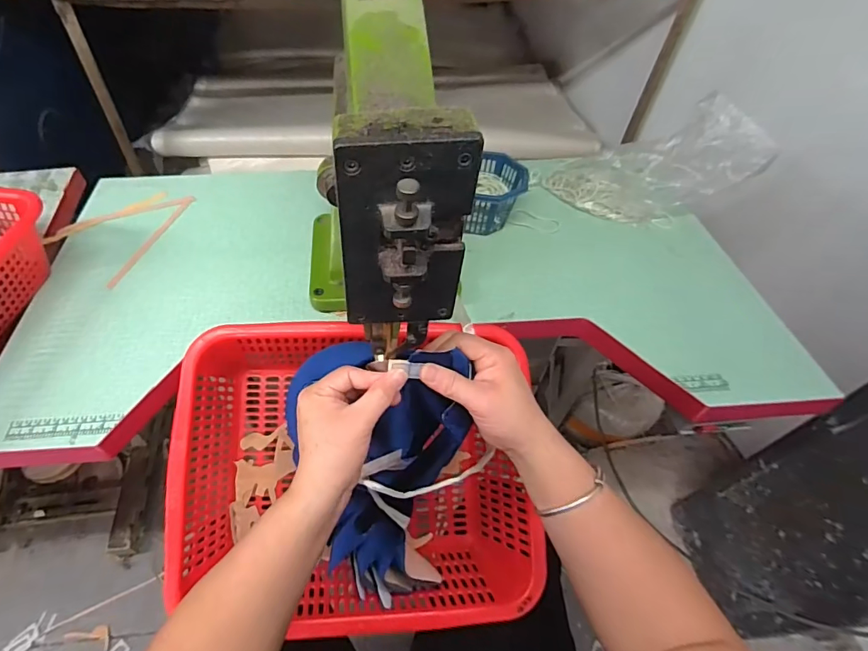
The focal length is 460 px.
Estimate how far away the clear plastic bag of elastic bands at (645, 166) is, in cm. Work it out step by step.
Edge pixels: (577, 209), (758, 124)
True span ≈ 32.1 cm
Apparent span = √((758 − 577)² + (209 − 124)²) = 200 px
Distance from the camera = focal length × true span / apparent span = 460 × 32.1 / 200 = 73.8 cm
